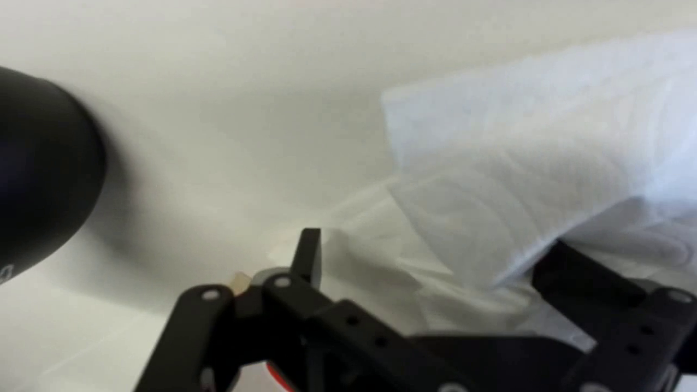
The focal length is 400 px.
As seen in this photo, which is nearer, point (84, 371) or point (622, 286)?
point (622, 286)

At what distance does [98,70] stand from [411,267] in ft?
0.512

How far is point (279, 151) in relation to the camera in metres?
0.164

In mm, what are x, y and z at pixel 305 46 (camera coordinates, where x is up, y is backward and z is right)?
(52, -140, -15)

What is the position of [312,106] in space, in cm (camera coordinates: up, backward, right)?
(3.3, -15.0, -1.3)

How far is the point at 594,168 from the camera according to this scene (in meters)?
0.131

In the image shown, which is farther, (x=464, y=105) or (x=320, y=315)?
(x=464, y=105)

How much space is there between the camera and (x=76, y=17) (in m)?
0.158

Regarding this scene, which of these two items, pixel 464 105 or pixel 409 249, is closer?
pixel 464 105

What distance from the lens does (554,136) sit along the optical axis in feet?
0.436

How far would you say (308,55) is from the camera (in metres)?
0.141

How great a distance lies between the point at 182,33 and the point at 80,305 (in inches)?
8.43

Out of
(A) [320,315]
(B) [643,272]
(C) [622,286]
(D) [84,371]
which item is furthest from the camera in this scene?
(D) [84,371]

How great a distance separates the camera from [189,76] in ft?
0.519

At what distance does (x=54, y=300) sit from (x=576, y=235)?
12.46 inches

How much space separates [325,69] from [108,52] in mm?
92

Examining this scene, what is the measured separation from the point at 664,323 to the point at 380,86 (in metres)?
0.103

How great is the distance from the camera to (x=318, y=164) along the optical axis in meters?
0.162

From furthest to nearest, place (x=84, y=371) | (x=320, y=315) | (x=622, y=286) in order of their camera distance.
(x=84, y=371) > (x=622, y=286) > (x=320, y=315)

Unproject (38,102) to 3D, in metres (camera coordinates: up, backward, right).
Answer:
(0.039, -0.166, -0.127)

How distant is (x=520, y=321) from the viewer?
158mm

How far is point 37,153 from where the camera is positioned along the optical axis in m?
0.162

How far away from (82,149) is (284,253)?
0.102m
